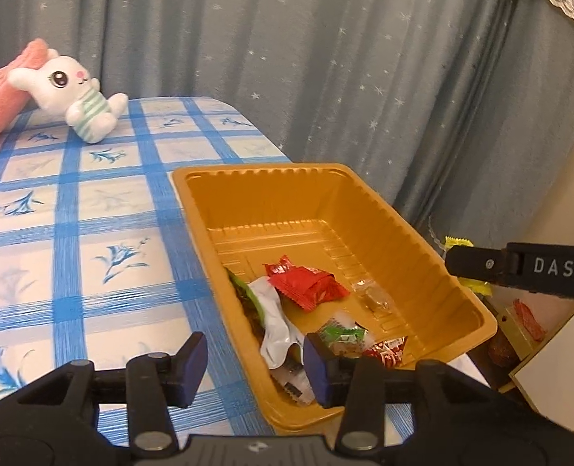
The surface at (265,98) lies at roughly 0.86 m from the camera.
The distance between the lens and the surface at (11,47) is 0.53 m.
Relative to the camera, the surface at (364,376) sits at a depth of 0.09 m.
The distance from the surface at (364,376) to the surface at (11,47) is 0.90 m.
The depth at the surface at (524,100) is 0.86 m.
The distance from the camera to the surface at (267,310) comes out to 0.26 m.
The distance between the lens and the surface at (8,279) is 0.25 m.
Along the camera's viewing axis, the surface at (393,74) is 0.98 m out.
